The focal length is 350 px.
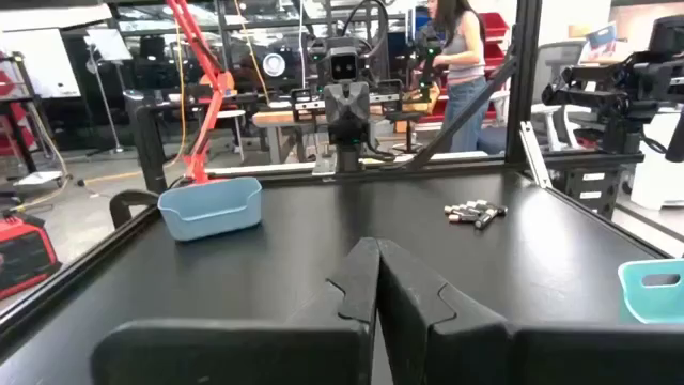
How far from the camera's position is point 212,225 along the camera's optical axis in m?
0.564

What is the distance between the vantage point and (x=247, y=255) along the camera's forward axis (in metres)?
0.485

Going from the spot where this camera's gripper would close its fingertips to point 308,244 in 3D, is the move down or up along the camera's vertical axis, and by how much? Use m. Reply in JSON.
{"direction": "down", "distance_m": 0.049}

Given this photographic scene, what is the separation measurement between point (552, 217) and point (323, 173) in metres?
0.471

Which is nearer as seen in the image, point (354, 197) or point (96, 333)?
point (96, 333)

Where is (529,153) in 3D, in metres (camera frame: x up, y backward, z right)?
(0.092, -0.729, 0.391)

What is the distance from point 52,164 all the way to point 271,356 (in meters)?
4.820

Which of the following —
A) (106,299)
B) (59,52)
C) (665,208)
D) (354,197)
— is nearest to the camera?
(106,299)

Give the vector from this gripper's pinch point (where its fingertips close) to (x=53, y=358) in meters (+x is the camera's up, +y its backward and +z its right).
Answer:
(-0.134, -0.214, -0.286)

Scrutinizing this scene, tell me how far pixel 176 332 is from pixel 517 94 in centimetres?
87.0

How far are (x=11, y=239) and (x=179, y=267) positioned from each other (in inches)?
87.35

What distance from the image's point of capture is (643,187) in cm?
247.4

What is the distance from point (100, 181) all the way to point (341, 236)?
366.7cm

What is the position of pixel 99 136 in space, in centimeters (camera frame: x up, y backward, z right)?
(65.5, -369.8, -264.8)

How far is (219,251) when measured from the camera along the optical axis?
50.0cm

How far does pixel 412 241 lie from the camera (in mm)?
489

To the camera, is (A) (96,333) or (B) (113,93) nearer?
(A) (96,333)

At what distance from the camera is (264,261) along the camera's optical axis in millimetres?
465

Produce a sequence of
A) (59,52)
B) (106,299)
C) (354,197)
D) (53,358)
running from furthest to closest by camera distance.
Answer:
(59,52) → (354,197) → (106,299) → (53,358)

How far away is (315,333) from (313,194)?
0.676m

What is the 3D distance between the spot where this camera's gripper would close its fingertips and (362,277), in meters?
0.034

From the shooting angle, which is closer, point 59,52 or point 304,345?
point 304,345

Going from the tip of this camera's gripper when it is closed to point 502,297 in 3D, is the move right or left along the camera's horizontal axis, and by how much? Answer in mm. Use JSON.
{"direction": "right", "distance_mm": 155}

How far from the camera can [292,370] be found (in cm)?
3.5

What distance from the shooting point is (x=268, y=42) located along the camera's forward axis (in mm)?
3142

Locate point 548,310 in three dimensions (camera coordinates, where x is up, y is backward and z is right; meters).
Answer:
(-0.112, -0.339, 0.201)

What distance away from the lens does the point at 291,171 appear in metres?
0.841
